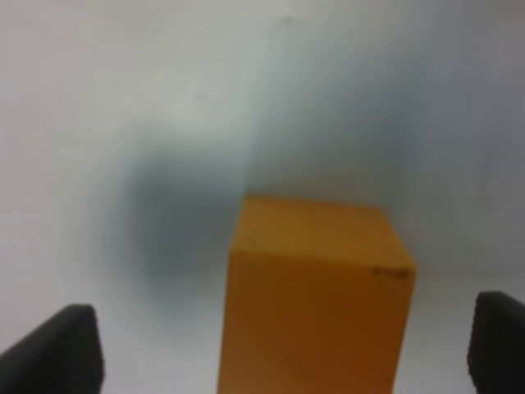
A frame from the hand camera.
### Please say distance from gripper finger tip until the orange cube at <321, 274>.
20mm

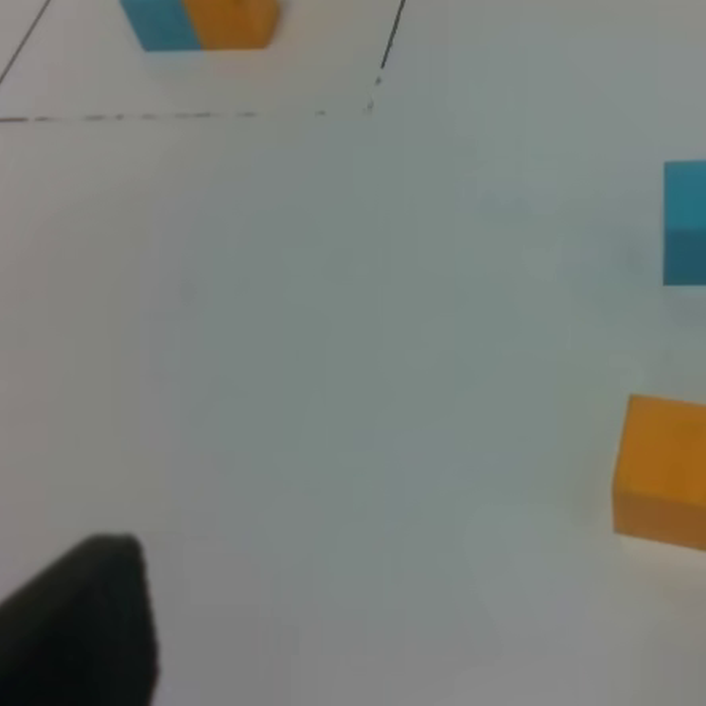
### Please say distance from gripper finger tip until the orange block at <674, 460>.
241mm

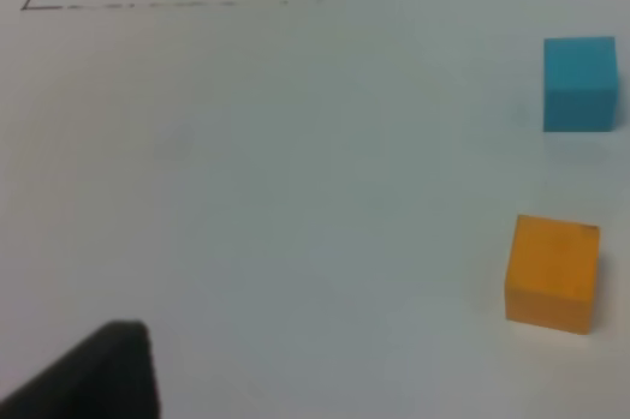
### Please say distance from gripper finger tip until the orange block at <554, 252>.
245mm

